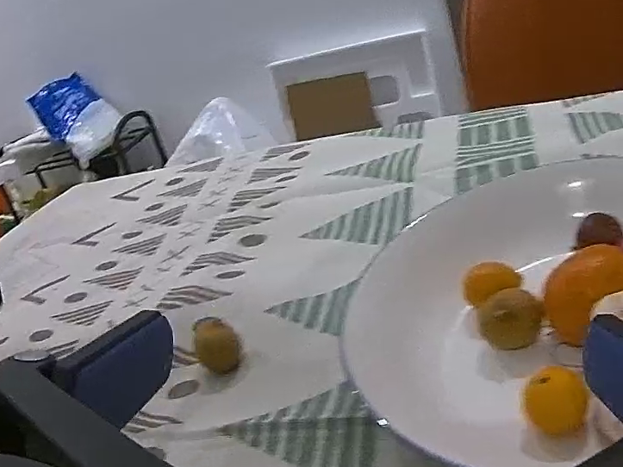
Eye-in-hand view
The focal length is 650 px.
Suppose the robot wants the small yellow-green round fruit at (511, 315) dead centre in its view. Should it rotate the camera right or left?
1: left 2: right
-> 2
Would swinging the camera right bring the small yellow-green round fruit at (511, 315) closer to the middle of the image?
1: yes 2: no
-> 1
